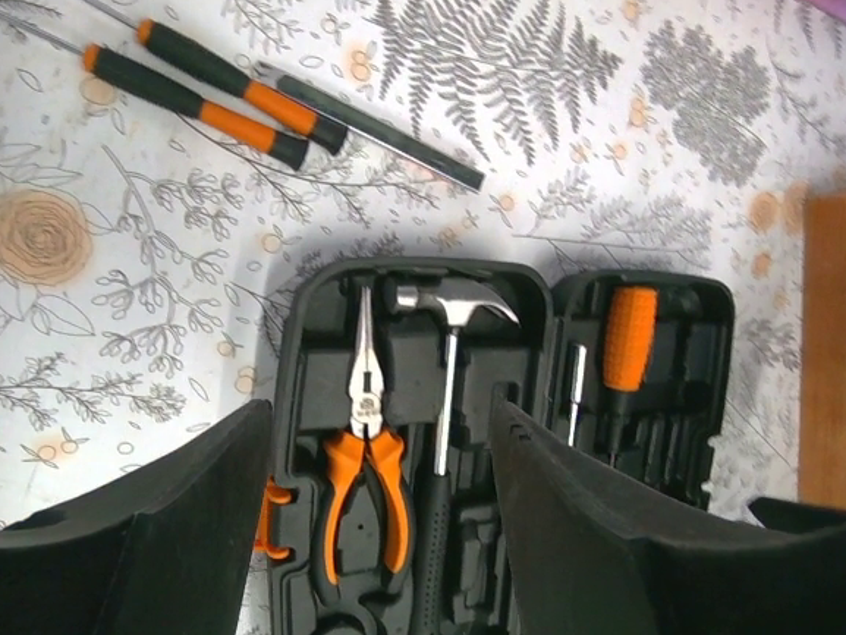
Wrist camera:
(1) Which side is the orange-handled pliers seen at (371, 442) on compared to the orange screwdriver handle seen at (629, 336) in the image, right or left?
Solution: Left.
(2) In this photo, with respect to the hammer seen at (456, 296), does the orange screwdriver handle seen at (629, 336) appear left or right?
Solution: Right.
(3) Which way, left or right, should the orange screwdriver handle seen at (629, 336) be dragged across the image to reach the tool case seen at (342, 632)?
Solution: Left.
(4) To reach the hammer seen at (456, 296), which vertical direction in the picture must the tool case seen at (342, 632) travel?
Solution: Up.
